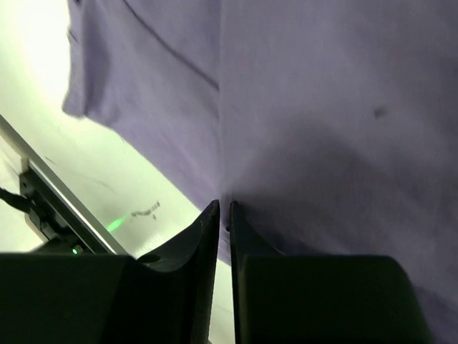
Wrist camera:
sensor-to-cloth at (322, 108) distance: 10.3 cm
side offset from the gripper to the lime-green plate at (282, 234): no lime-green plate in view
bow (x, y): can't see any bow
